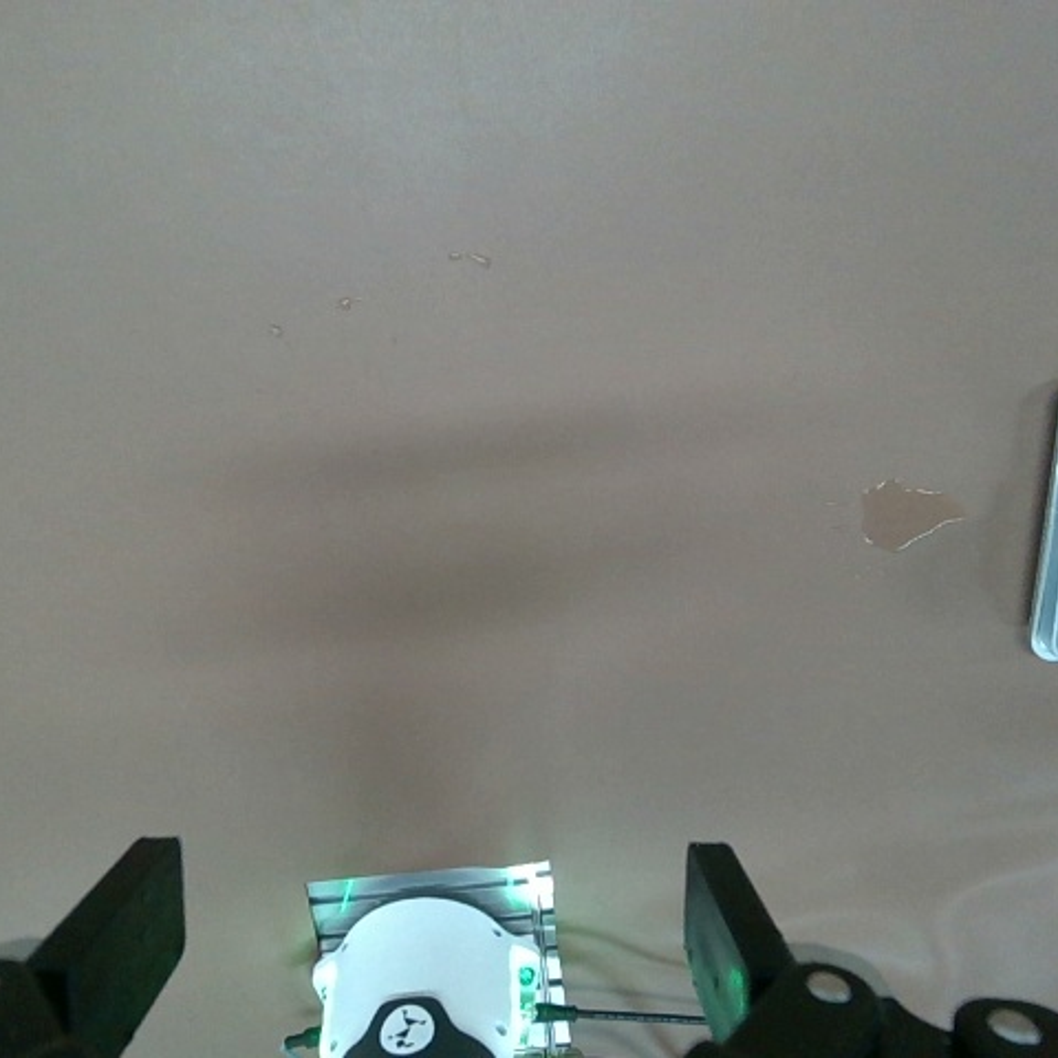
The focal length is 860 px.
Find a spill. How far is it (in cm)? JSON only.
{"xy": [898, 516], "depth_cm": 58.1}
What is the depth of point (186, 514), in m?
0.566
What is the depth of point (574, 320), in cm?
52.8
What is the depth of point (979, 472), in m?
0.571
